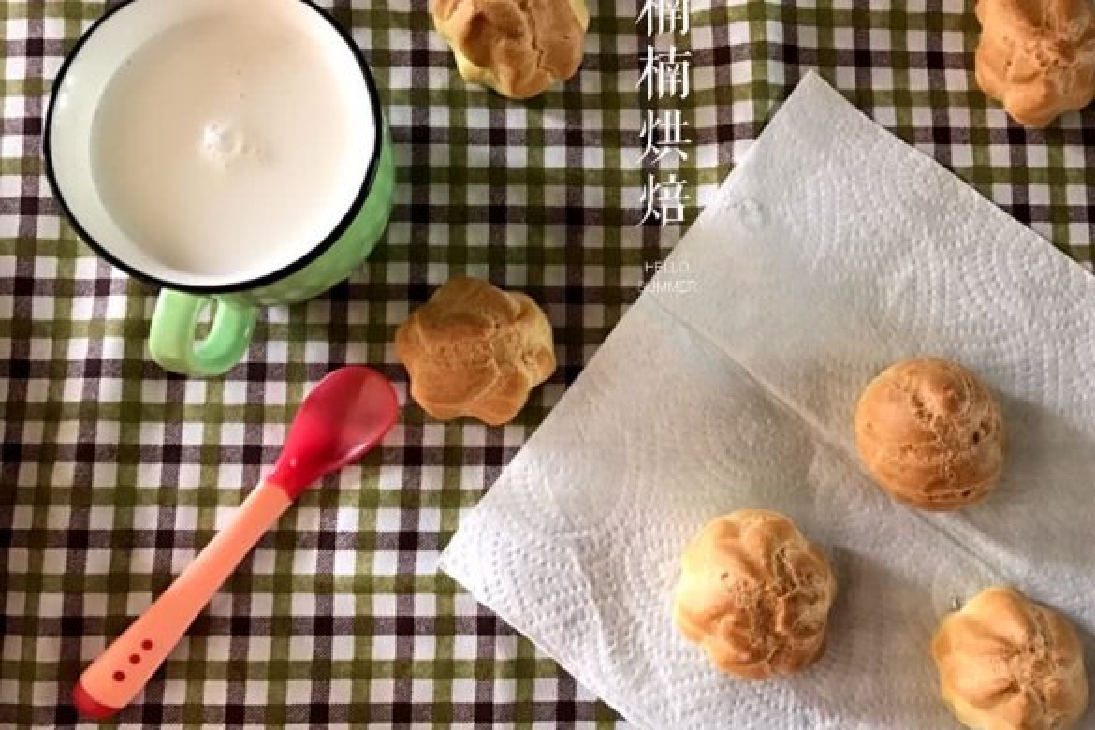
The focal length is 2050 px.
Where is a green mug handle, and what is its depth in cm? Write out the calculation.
Location: (184, 334)
Opposite edges: (148, 334), (249, 335)
Size in pixels = √((249 − 148)² + (335 − 334)²) = 101 px
Physical size ≈ 2.8 cm
Distance from the camera = focal length × physical size / size in pixels = 2050 × 2.8 / 101 = 56.8 cm
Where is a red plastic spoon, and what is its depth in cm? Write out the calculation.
Location: (300, 465)
Opposite edges: (83, 712), (379, 375)
Size in pixels = √((379 − 83)² + (712 − 375)²) = 449 px
Physical size ≈ 13.4 cm
Distance from the camera = focal length × physical size / size in pixels = 2050 × 13.4 / 449 = 61.2 cm
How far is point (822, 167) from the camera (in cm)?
63.8
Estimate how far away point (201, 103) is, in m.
0.574
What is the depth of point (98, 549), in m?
0.623
